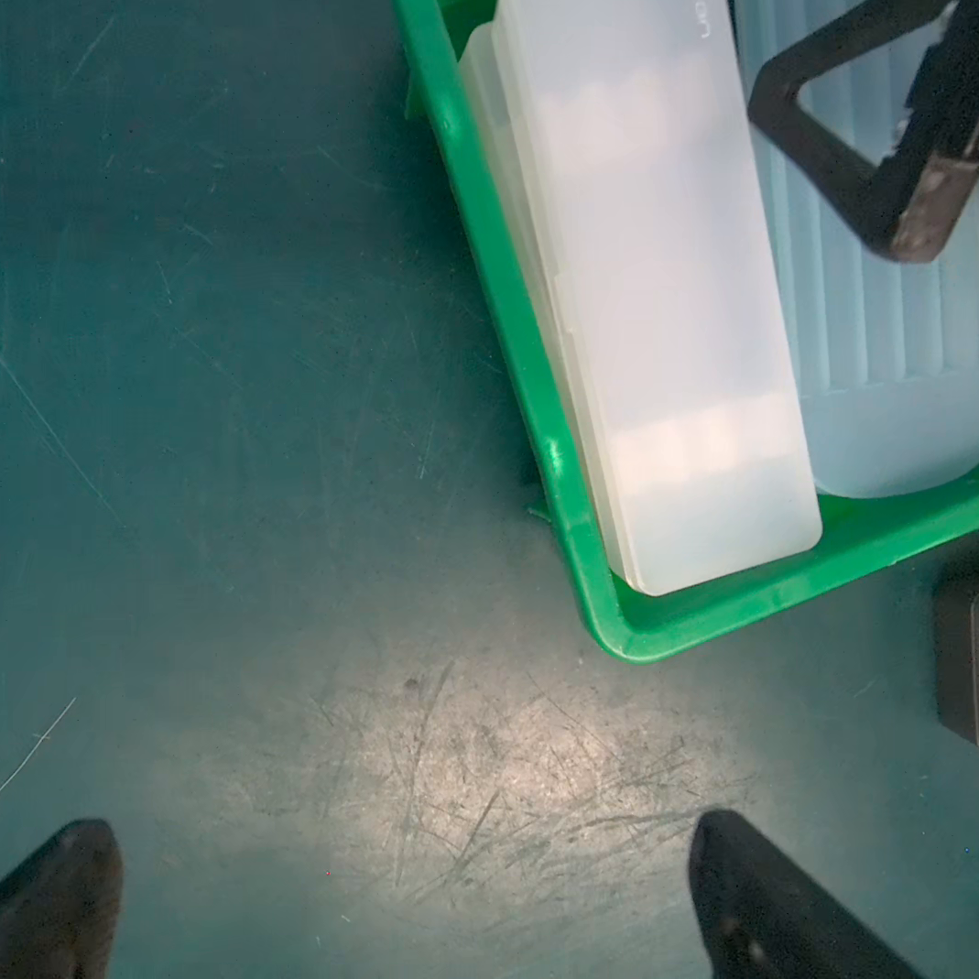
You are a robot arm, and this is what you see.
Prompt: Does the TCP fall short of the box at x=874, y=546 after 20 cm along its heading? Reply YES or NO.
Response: NO

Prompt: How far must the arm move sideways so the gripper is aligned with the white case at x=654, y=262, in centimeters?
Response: 8.0 right

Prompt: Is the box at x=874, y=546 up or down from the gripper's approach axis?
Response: down

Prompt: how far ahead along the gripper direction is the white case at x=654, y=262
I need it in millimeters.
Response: 142

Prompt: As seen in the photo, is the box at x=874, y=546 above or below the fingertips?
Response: above

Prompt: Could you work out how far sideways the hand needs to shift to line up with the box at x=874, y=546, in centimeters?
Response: 15.7 right

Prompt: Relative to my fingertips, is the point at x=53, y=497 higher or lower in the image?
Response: higher

